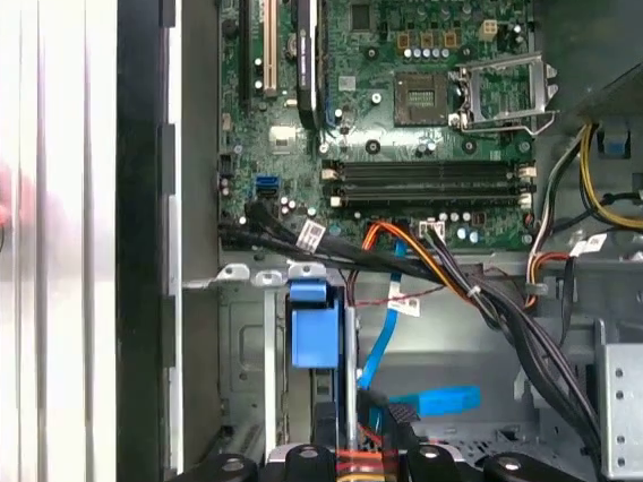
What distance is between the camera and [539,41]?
349mm

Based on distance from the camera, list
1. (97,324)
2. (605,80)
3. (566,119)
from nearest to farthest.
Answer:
(605,80) < (566,119) < (97,324)

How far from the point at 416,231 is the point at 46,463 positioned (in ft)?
1.166

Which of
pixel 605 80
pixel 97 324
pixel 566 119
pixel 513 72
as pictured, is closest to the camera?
pixel 605 80

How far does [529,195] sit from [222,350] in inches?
10.44

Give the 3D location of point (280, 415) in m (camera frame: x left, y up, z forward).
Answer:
(0.019, -0.083, 0.210)

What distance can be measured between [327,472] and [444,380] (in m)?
0.286

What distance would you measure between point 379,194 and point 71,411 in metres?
0.308

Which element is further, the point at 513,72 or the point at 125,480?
the point at 513,72

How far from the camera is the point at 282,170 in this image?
354 millimetres

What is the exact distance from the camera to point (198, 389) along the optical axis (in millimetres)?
295

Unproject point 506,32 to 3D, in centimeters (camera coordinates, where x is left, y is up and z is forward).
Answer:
(-14.6, 16.5, 35.2)

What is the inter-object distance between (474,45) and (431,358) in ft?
0.827

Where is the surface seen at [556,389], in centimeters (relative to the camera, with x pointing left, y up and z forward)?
(-12.6, -8.0, 23.5)

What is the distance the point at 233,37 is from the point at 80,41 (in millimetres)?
137

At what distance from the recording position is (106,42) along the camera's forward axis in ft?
1.259

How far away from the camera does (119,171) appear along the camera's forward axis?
197 millimetres

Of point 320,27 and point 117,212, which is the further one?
point 320,27

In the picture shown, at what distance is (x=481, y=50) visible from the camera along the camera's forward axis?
1.161ft

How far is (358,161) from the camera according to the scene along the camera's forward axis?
352mm

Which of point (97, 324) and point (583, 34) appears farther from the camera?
point (97, 324)

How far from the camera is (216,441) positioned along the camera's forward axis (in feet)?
1.085

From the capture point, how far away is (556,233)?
1.160ft
